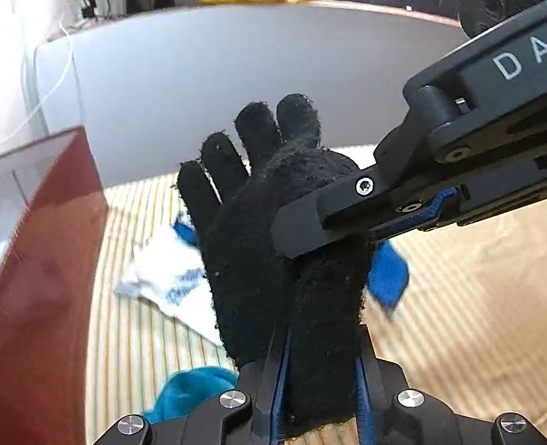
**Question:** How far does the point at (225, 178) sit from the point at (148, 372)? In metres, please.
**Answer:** 0.135

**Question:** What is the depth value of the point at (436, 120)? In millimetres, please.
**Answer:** 64

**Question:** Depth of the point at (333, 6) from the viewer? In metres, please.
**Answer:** 0.554

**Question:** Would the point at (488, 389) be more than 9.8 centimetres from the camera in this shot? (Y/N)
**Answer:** Y.

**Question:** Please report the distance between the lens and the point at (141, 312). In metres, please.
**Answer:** 0.238

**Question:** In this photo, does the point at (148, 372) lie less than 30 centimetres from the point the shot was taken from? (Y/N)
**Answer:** Y.

